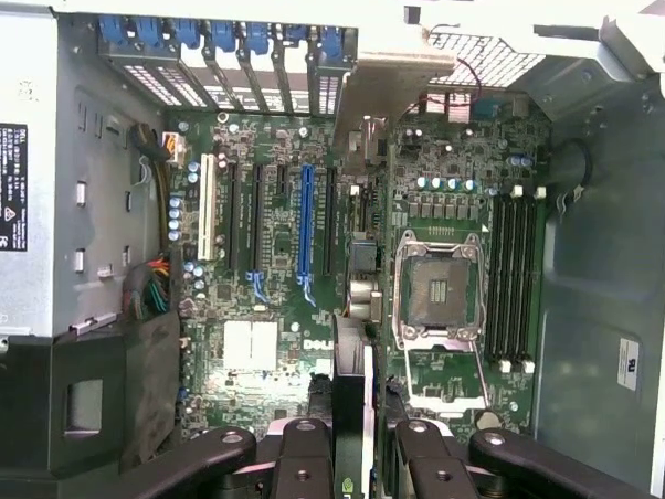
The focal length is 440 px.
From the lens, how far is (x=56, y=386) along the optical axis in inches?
8.76

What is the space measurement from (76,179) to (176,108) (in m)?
0.140

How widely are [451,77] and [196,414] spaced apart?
340 mm

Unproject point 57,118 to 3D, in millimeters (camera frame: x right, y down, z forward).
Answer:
(-140, -67, 221)

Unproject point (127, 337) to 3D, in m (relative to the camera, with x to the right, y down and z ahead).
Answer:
(-0.122, 0.052, 0.256)

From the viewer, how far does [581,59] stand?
0.242 m

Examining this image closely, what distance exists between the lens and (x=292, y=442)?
0.317 ft

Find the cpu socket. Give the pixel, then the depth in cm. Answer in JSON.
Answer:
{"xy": [435, 292], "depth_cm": 37.2}

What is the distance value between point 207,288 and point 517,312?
0.267m

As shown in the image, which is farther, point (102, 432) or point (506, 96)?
point (506, 96)

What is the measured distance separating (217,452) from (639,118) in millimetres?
296

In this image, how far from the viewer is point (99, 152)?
0.870 feet

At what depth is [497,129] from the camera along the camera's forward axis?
37.2 centimetres

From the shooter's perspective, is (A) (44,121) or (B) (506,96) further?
(B) (506,96)

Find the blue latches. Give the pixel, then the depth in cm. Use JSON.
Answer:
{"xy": [218, 34], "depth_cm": 24.4}

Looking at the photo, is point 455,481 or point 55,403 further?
point 55,403

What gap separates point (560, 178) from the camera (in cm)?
35.5

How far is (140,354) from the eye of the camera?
27.4cm

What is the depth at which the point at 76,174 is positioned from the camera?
0.241 m

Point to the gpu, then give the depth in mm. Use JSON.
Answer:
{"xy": [352, 374], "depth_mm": 127}
